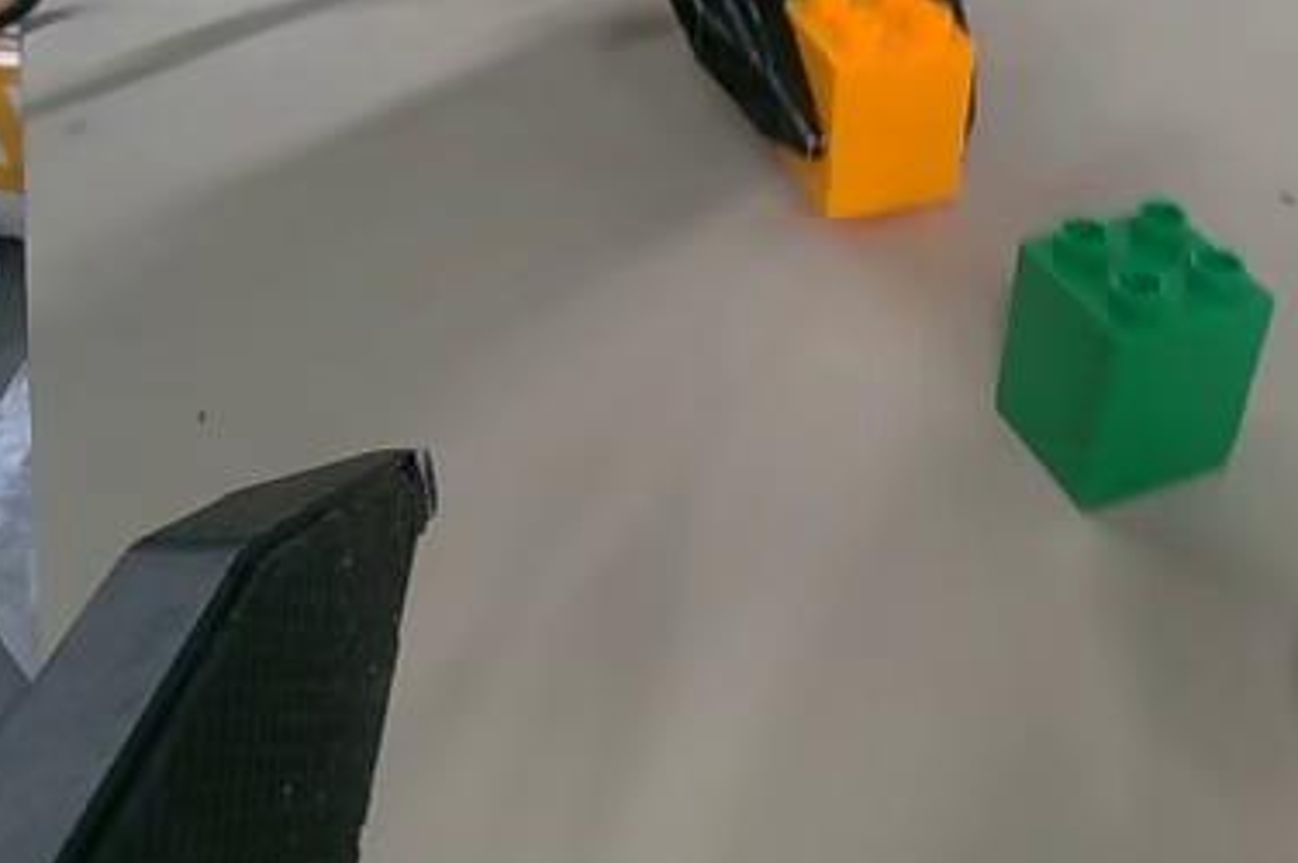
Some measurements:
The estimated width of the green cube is 43 millimeters.
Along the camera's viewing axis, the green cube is 217 millimeters out.
